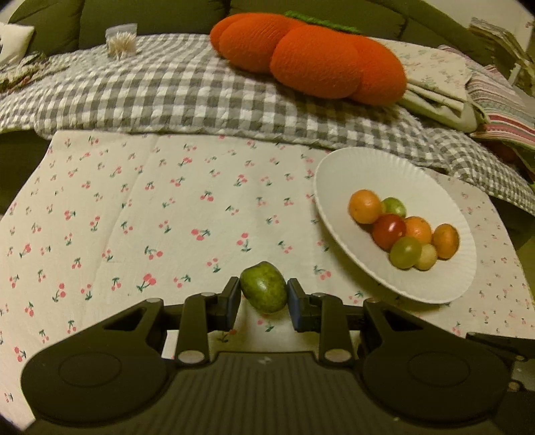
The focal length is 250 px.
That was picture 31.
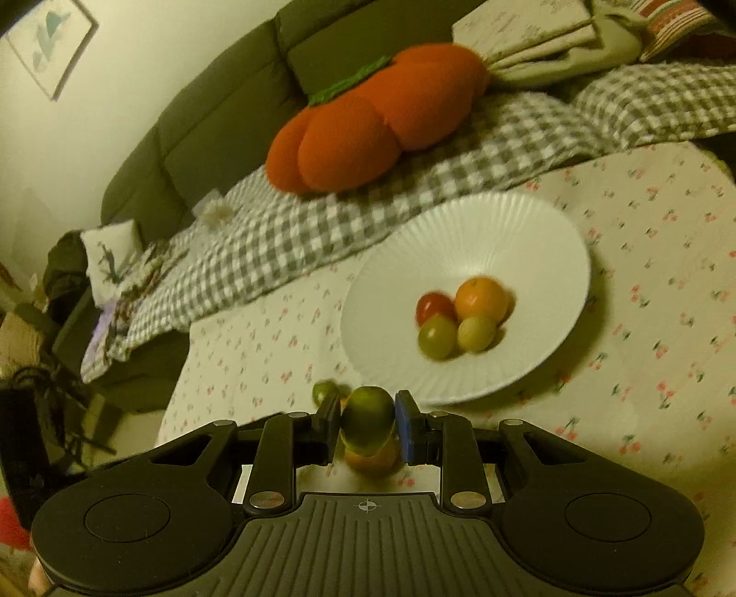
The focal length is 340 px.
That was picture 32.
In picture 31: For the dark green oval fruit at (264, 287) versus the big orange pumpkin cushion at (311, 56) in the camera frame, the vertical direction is down.
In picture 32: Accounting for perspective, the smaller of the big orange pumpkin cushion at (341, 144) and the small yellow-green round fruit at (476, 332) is the small yellow-green round fruit.
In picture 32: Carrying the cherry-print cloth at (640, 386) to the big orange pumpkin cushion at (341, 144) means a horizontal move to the left in the frame.
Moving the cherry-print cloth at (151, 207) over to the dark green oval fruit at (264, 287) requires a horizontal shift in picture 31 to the right.
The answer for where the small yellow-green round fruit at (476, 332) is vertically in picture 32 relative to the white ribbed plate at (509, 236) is down.
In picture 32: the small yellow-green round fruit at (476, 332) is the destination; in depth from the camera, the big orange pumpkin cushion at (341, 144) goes closer
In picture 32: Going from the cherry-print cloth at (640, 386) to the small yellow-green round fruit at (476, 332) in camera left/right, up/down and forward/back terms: 98 mm to the left, 33 mm up and 57 mm forward.
